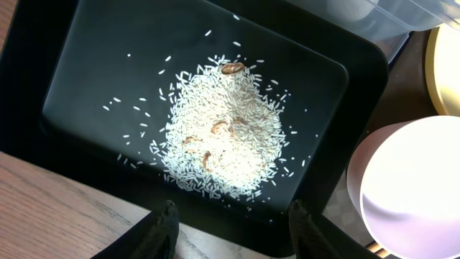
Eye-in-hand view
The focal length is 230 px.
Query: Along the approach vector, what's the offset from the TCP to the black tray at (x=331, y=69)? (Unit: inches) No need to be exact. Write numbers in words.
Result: Six inches
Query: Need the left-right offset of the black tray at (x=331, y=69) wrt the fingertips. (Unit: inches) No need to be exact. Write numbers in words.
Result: Right: four inches
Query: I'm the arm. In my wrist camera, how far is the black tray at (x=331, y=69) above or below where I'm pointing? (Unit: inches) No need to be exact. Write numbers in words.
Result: Up: one inch
